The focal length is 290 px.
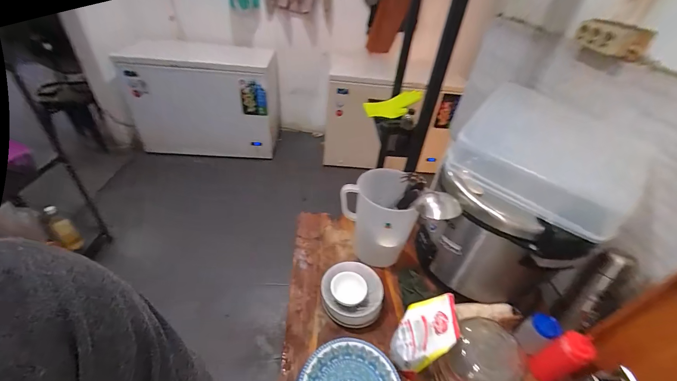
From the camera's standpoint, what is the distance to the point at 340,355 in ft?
2.285

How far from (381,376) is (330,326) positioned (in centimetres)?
17.2

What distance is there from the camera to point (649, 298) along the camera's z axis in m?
0.549

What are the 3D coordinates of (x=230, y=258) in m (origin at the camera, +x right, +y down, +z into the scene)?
(-0.813, 0.511, 2.163)

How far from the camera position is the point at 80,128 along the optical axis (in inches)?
83.26

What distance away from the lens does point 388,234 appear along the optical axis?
0.843 m

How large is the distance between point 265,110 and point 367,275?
1.659 metres

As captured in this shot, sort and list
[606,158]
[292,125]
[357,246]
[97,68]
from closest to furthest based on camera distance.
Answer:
[606,158] → [357,246] → [97,68] → [292,125]

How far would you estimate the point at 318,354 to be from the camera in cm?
67.9

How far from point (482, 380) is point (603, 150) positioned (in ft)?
1.951

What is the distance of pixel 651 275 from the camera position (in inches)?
24.23

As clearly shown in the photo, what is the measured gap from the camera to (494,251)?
78.9cm

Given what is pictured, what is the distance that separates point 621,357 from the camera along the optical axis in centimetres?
57.1

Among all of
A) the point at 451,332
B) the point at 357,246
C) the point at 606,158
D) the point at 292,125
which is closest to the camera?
the point at 451,332

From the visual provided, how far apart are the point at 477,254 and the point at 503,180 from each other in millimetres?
245

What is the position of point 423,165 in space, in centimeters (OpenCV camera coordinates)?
(82.1, -23.8, 275.5)

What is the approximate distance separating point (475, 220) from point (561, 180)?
23.8 cm

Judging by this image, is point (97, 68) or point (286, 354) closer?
point (286, 354)

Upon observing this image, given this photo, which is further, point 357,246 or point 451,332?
point 357,246

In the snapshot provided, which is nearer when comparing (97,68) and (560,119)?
(560,119)

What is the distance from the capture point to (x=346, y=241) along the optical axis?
1014 mm

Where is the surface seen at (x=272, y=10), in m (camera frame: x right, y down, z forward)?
(-0.418, -1.134, 1.814)

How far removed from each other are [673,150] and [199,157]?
2596mm
